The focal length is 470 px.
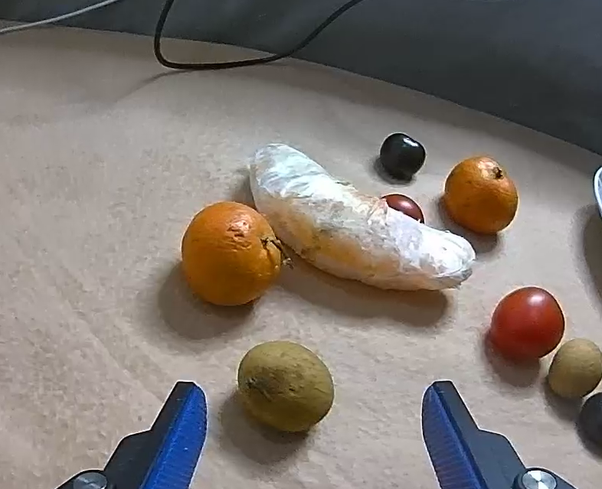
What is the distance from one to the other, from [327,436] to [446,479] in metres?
0.056

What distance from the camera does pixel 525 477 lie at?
0.072 m

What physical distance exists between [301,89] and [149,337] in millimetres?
197

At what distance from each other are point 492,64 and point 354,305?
247mm

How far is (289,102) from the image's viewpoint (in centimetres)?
27.8

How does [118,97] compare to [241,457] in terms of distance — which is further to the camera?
[118,97]

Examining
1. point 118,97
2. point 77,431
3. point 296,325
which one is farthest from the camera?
point 118,97

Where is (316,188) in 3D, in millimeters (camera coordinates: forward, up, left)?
(193, 23, -6)

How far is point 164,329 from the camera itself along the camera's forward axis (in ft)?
0.513

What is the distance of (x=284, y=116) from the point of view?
0.265 m

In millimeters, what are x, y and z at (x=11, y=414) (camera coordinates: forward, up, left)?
(118, -51, 89)

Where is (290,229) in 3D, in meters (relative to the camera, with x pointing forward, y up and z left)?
(0.186, 0.006, 0.004)

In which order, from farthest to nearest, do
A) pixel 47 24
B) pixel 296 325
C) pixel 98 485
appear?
1. pixel 47 24
2. pixel 296 325
3. pixel 98 485

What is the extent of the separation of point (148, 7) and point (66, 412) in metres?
0.281

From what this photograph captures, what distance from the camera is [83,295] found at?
0.155m

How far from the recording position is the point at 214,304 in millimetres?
166

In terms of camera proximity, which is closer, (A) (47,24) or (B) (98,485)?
(B) (98,485)

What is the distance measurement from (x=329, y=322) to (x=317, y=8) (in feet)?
0.752

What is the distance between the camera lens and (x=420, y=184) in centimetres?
25.5

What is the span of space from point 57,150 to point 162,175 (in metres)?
0.056

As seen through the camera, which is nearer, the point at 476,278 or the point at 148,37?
the point at 476,278

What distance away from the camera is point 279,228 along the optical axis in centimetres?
18.9

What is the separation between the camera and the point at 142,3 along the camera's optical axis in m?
0.292
